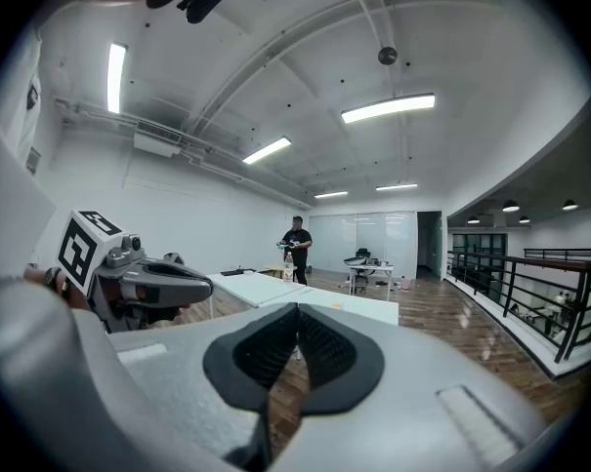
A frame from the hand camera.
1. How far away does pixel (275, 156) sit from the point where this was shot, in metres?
Approximately 4.023 m.
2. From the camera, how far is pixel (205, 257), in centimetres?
It's 339.0 cm away.
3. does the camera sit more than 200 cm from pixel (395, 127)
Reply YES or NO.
YES
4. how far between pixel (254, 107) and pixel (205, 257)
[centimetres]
Around 353.4 cm.
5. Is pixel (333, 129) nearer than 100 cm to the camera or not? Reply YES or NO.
NO
